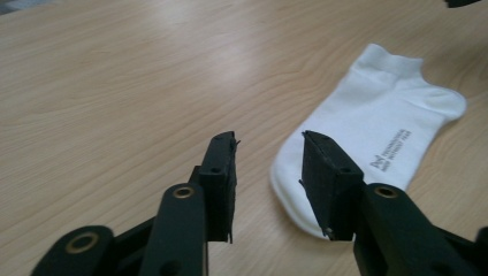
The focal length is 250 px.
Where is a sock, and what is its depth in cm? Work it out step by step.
Location: (383, 113)
Opposite edges: (318, 106), (408, 184)
Apparent size = √((408 - 318)² + (184 - 106)²) = 119 px
Real size ≈ 8.5 cm
Distance = focal length · real size / apparent size = 250 · 8.5 / 119 = 17.9 cm
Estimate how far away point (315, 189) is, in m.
0.087
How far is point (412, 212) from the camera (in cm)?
6.0
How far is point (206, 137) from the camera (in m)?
0.198
